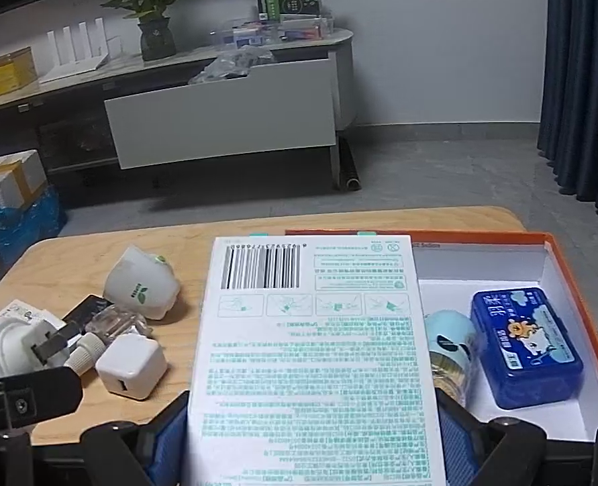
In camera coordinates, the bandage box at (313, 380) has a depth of 120 mm.
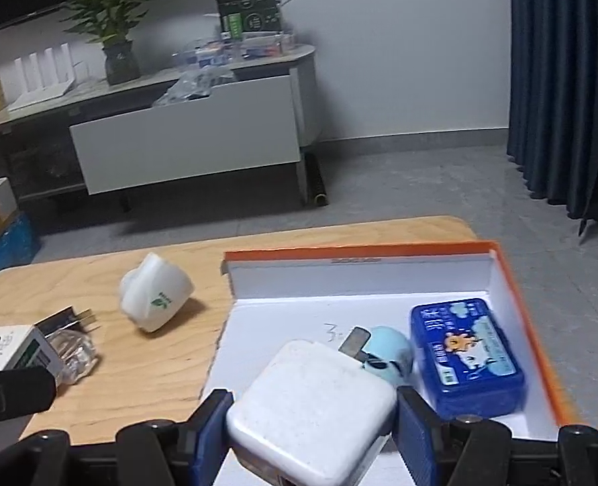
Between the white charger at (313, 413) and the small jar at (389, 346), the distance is 191 mm.
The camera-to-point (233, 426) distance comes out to 115 mm.
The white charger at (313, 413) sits 117 mm from the camera.
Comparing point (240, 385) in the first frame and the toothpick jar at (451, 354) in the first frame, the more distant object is the toothpick jar at (451, 354) in the first frame.
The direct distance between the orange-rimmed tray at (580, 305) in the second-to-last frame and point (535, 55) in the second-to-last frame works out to 1551 mm.
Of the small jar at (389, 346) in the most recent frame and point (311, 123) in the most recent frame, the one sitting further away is point (311, 123) in the most recent frame.
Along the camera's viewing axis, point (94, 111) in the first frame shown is 1401 mm out.
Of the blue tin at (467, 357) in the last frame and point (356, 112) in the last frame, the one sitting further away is point (356, 112) in the last frame.
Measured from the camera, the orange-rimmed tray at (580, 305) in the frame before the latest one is 303 mm away.
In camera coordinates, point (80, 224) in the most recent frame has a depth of 1591 mm.
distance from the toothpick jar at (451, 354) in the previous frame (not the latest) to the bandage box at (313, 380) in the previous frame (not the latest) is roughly 188 mm
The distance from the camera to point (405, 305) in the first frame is 134 mm.
